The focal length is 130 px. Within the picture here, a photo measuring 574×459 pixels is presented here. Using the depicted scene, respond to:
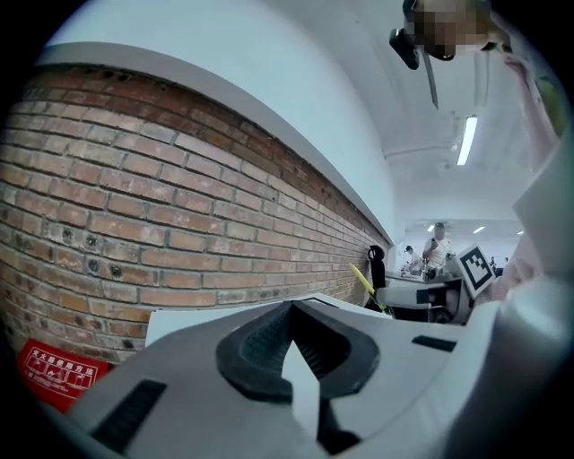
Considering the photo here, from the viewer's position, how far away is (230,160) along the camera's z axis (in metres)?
0.422

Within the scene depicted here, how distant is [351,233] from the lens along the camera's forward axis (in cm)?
110.6

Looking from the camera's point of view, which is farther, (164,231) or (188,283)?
(188,283)

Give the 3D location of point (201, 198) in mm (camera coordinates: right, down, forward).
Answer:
(-265, -99, 367)

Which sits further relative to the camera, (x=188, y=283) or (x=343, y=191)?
(x=343, y=191)

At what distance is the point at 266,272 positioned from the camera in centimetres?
53.4

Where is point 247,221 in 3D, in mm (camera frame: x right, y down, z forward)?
(-144, -33, 477)

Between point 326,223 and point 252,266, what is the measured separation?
0.542 metres

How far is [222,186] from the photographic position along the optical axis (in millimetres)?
411

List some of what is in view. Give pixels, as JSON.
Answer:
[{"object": "knife", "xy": [361, 279]}]

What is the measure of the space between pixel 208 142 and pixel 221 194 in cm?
18.6

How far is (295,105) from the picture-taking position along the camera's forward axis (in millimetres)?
428

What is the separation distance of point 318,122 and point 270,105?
295 millimetres

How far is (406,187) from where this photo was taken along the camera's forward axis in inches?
102.04

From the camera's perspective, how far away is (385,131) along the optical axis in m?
1.712

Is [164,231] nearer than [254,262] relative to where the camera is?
Yes

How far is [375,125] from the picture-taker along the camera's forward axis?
65.76 inches

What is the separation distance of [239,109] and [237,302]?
0.692 meters
